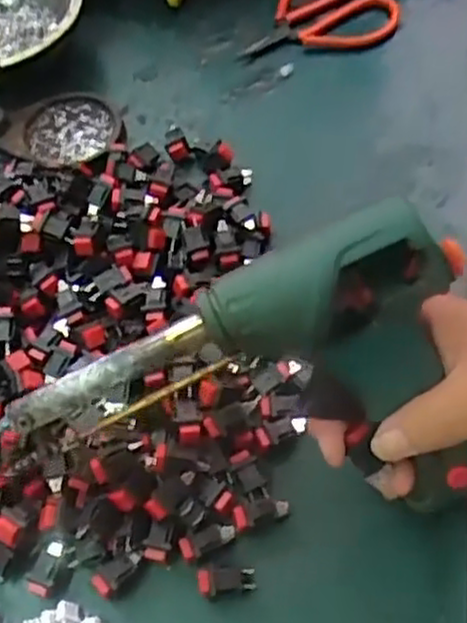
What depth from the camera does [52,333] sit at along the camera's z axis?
374 millimetres

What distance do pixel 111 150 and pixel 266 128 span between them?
9.5cm

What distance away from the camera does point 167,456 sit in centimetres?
33.4

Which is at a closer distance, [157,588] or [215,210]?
[157,588]

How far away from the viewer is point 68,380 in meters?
0.281

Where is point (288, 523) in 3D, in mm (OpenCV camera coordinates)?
(26, 99, 339)

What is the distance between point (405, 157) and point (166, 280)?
16.6 centimetres

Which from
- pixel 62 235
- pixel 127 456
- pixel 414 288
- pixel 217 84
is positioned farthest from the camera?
pixel 217 84

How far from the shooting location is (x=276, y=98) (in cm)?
47.1

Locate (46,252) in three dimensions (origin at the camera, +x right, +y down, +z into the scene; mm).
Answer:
(-101, -32, 405)

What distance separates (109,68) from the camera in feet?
1.631

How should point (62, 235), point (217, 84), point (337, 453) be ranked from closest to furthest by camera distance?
point (337, 453)
point (62, 235)
point (217, 84)

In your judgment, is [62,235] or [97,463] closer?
[97,463]

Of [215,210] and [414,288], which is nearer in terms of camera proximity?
[414,288]

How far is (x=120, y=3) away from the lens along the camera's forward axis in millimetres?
513

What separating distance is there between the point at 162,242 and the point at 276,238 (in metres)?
0.068

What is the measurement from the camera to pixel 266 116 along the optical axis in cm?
46.1

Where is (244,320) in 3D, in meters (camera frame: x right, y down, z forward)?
(0.004, 0.004, 0.270)

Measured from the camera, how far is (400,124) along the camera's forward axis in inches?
17.85

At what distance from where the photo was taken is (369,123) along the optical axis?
45.3cm

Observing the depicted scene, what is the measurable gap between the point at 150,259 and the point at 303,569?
6.93 inches

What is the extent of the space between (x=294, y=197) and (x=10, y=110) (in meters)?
0.188
